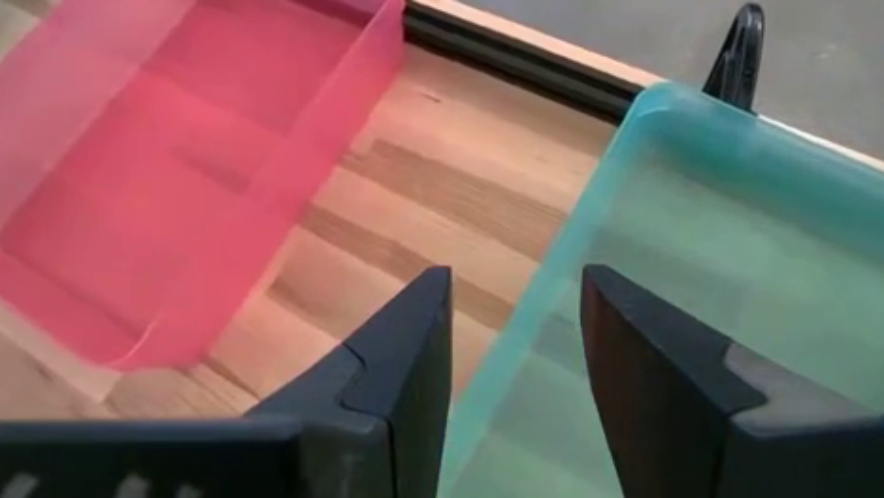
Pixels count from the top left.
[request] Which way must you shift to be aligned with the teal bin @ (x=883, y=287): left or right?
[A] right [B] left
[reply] A
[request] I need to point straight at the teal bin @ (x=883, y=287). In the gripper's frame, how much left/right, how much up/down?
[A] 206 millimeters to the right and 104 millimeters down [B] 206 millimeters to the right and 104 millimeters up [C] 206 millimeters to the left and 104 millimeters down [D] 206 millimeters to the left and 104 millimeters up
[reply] A
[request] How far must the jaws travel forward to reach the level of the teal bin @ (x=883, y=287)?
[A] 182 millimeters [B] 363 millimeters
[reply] A
